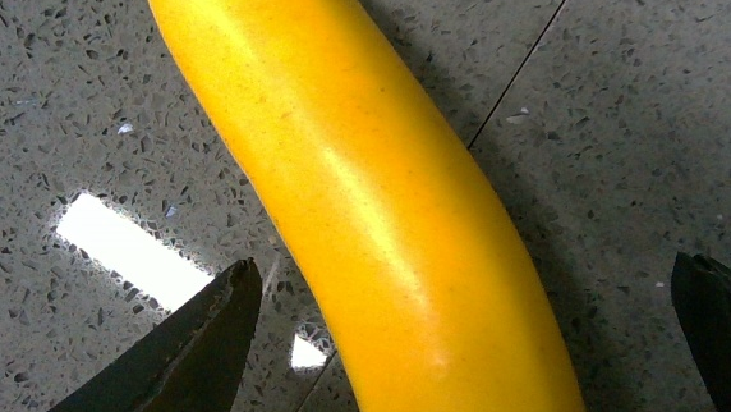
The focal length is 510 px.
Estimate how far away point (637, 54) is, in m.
0.13
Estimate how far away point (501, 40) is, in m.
0.13
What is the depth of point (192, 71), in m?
0.10
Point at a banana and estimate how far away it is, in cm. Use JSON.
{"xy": [404, 243], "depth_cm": 8.4}
